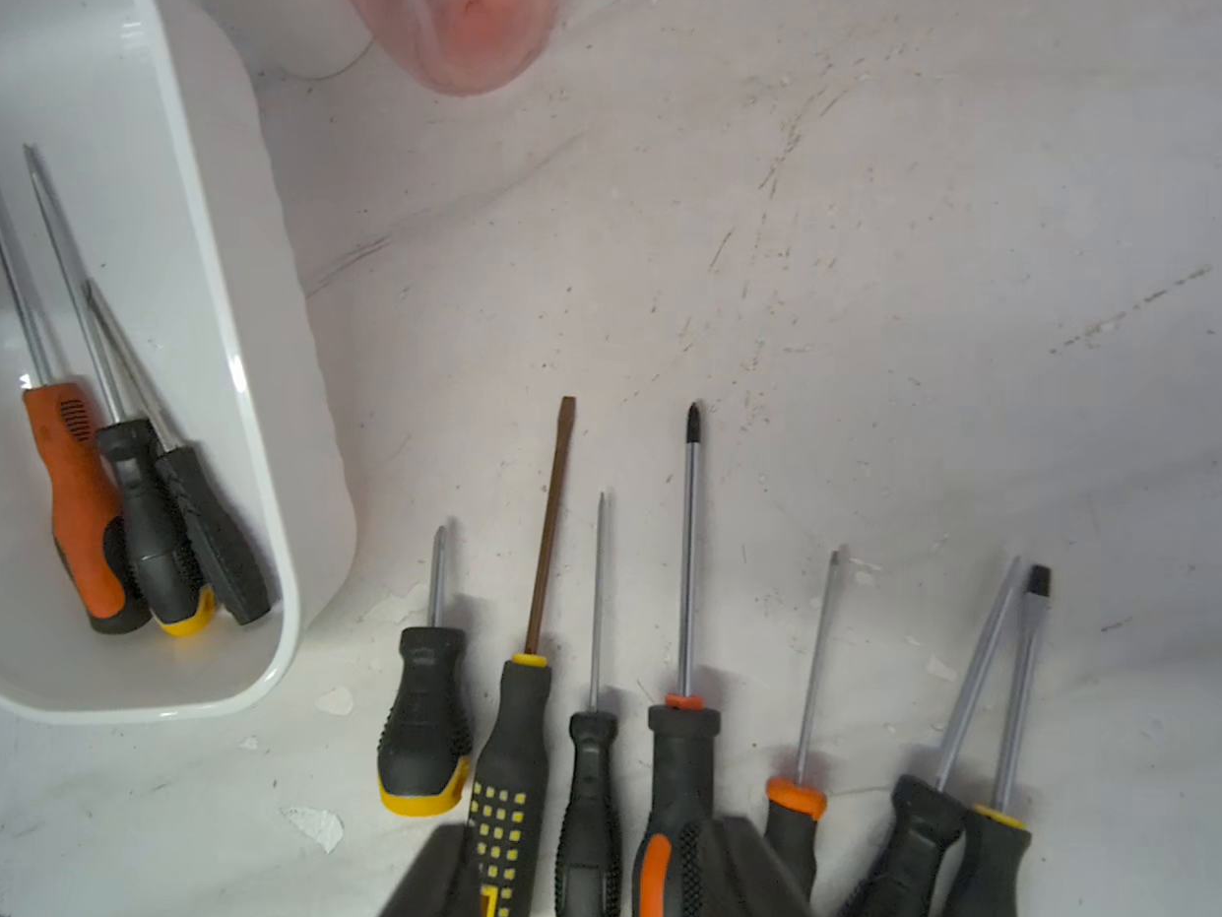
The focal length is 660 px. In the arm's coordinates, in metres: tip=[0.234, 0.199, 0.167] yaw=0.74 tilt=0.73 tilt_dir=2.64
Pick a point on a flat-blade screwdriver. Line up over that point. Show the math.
Flat-blade screwdriver: at (593, 839)
Going straight down, the gripper lands at: (702, 739)
Gap right in the image ≈ -0.038 m
Gap up in the image ≈ -0.031 m
Image right, in the arm's axes = (cos(yaw), sin(yaw)) = (cos(0.74), sin(0.74)) = (0.738, 0.674)
Image up, in the arm's axes = (-sin(yaw), cos(yaw)) = (-0.674, 0.738)
Move = gap right * image right + gap up * image up = -0.038 * (0.738, 0.674) + (-0.031) * (-0.674, 0.738) = (-0.007, -0.048) m
Target = tip + move = (0.234, 0.199) + (-0.007, -0.048) = (0.227, 0.151) m
Distance to move = sqrt((-0.007)^2 + (-0.048)^2) = 0.049 m
Already lined up (within 0.02 m)? 0.049 >= 0.02, so no
